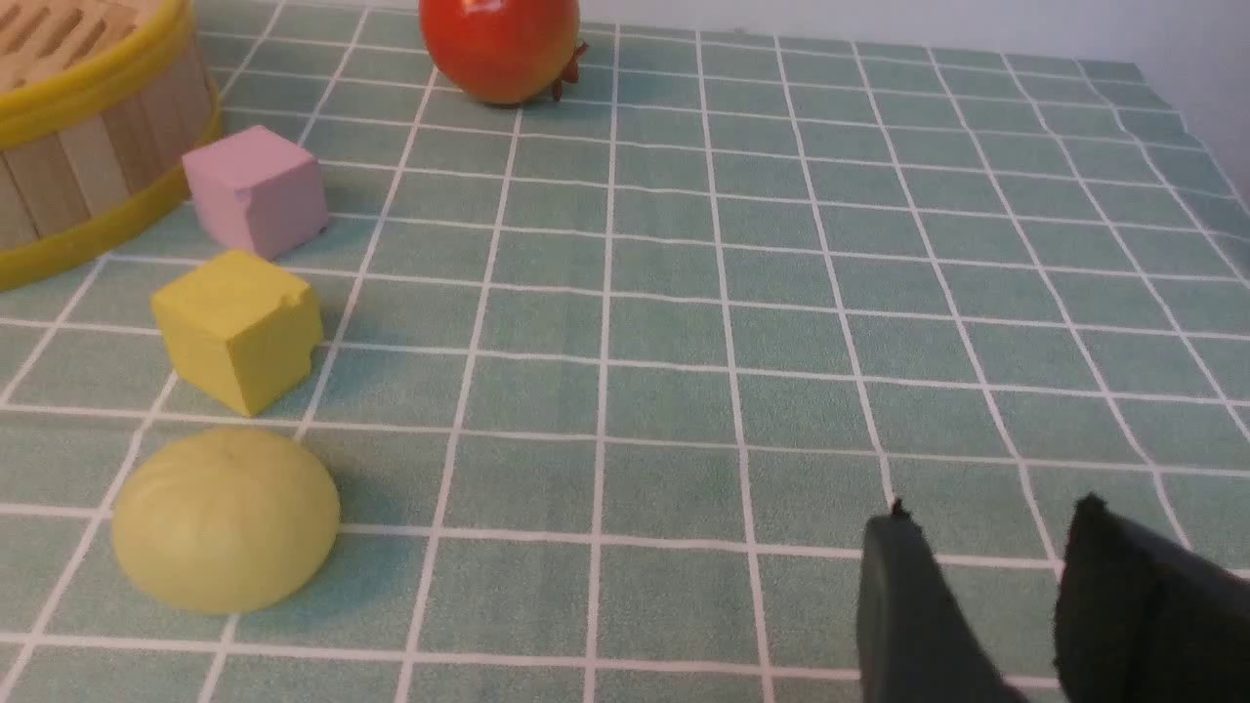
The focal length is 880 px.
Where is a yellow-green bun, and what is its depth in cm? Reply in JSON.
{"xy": [226, 519], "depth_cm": 22.1}
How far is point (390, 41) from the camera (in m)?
0.498
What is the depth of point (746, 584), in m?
0.265
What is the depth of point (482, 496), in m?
0.279
